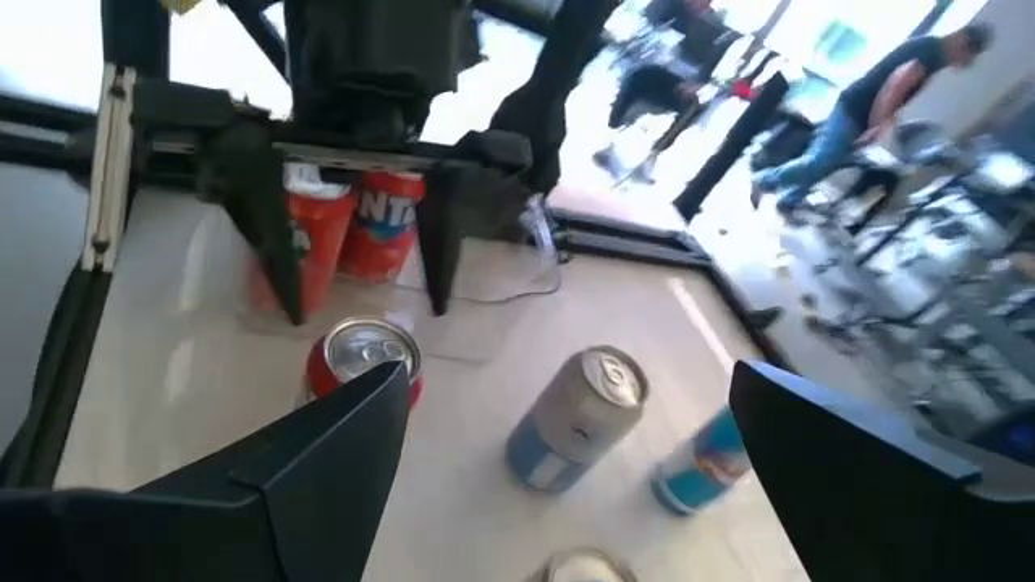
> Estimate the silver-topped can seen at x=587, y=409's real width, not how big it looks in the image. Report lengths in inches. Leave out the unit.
2.3
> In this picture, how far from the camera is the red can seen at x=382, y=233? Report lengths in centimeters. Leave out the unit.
44.4
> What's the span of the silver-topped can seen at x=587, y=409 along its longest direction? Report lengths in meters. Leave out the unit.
0.123
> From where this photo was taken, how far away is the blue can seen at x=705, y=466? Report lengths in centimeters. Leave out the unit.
42.0
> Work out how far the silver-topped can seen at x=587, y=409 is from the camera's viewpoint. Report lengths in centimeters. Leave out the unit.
34.1
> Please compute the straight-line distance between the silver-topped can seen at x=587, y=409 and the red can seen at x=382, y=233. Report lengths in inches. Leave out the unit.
9.0
